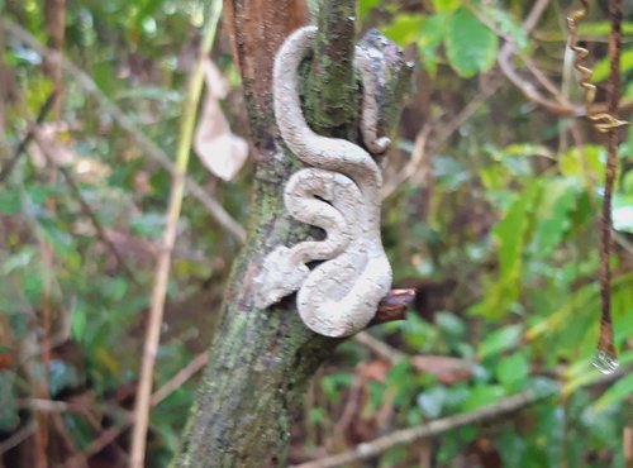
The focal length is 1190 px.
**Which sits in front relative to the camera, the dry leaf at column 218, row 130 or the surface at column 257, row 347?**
The surface at column 257, row 347

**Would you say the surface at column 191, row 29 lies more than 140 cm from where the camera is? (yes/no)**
No

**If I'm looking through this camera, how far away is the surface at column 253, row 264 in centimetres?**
55.7 cm

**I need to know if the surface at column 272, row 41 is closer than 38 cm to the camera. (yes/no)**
No

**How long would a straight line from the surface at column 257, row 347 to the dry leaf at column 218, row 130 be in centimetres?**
22.8 cm

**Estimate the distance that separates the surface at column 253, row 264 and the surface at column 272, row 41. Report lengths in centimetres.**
10.7 cm

